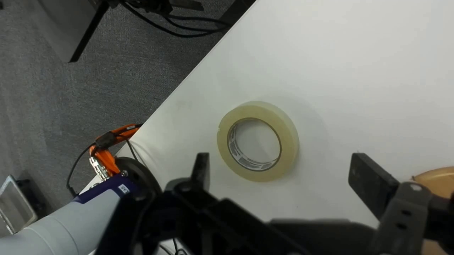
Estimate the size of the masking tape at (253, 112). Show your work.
Real size ≈ 11.9 cm
Edges: (242, 104), (273, 180)
Size in the image = √((273 − 242)² + (180 − 104)²) = 82 px
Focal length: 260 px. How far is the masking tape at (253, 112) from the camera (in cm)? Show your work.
Depth = focal length × real size ÷ size in the image = 260 × 11.9 ÷ 82 = 37.7 cm
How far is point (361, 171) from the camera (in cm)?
14.5
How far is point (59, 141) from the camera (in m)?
2.02
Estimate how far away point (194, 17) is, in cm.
107.1
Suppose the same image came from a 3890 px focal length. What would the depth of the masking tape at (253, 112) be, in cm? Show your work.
Depth = focal length × real size ÷ size in the image = 3890 × 11.9 ÷ 82 = 564.5 cm
